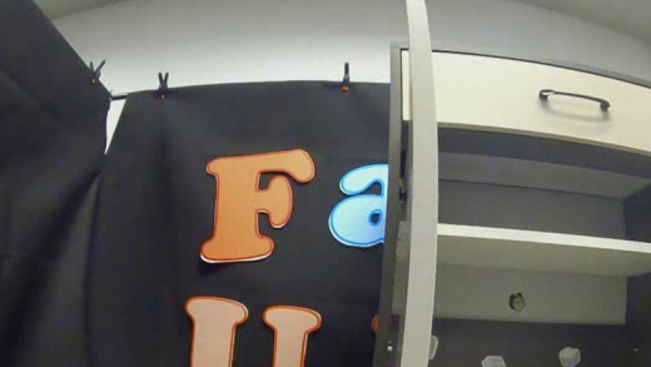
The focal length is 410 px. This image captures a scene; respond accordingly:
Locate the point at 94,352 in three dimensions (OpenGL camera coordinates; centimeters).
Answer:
(-52.1, -40.2, -70.8)

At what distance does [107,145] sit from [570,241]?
105.6cm

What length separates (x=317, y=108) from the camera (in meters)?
1.023

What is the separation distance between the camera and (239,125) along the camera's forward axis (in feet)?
3.338

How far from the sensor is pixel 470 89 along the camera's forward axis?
547mm

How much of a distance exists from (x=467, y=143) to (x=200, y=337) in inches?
27.57

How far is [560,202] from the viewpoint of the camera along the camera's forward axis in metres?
0.721

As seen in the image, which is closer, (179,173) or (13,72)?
(13,72)

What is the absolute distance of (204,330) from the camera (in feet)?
2.605

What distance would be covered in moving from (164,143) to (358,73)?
0.730 meters

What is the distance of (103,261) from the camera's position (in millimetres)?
797

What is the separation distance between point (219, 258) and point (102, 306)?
304 mm

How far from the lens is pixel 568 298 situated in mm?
651

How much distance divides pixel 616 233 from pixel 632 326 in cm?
22.1

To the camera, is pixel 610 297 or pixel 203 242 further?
pixel 203 242

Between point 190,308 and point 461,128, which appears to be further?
point 190,308

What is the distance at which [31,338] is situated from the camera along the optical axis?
598 mm

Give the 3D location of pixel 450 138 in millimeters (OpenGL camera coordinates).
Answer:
(184, 82, -577)

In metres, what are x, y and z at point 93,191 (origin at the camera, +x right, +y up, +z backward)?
(-0.557, 0.006, -0.857)

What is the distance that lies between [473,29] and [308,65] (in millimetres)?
731

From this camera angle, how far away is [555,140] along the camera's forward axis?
0.526 m
